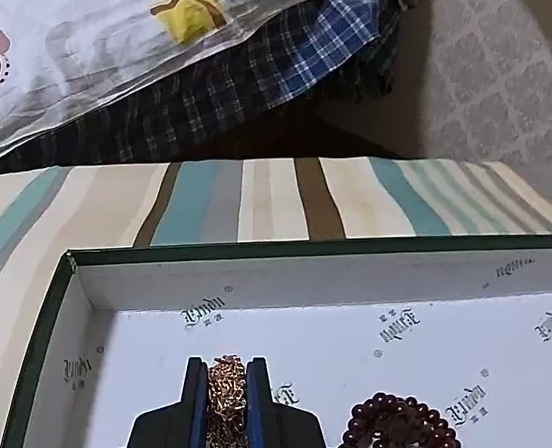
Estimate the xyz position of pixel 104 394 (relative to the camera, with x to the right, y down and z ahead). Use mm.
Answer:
(-61, 62, 153)

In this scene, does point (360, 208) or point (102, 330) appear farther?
point (360, 208)

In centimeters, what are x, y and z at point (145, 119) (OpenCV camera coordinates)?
(-14.7, -12.2, 51.2)

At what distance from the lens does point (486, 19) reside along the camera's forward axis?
27.09 inches

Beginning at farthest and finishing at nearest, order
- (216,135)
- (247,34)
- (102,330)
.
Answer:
(216,135), (247,34), (102,330)

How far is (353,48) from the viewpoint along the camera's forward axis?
1.949ft

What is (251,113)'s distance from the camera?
2.046 ft

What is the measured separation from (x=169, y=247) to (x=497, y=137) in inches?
31.80

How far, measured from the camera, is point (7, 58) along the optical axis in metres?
0.397

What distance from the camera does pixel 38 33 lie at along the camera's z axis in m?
0.426

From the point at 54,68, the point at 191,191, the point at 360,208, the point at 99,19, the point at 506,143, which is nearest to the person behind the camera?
the point at 360,208

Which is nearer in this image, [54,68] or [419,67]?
[54,68]

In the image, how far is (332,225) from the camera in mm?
228

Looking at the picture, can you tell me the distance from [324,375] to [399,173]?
162 mm

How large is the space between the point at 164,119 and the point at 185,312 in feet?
1.343

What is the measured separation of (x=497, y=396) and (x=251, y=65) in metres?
0.530

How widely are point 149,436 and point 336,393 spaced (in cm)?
8.8

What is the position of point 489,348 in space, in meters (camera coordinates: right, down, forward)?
(0.086, 0.048, 0.168)

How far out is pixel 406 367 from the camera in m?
0.163

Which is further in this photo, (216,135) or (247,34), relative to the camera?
(216,135)

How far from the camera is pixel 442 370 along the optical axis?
0.530 feet

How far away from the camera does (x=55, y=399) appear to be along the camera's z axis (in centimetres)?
13.6

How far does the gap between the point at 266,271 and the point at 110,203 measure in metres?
0.130
